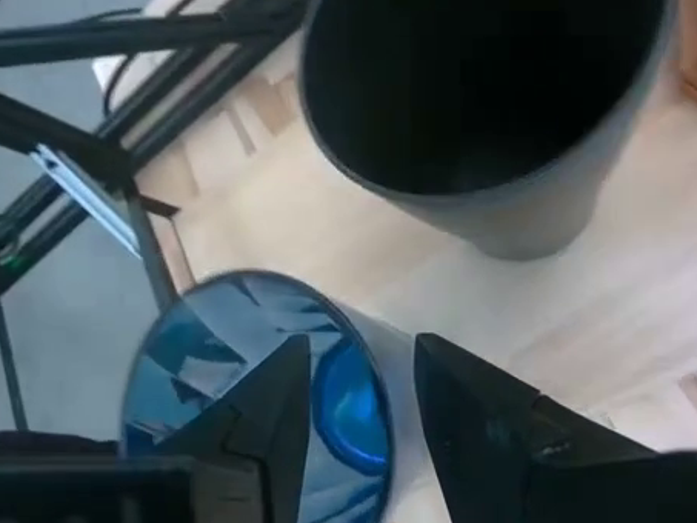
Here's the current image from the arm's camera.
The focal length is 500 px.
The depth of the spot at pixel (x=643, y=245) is 0.20 m.
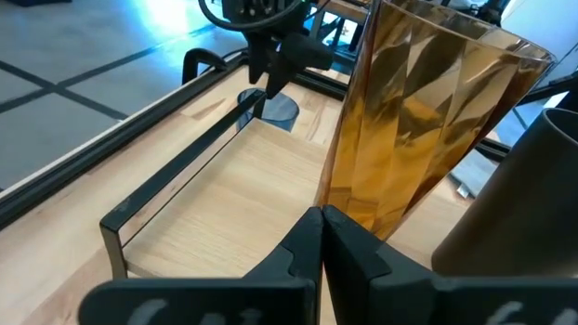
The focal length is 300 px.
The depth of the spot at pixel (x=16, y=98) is 1.66 m.
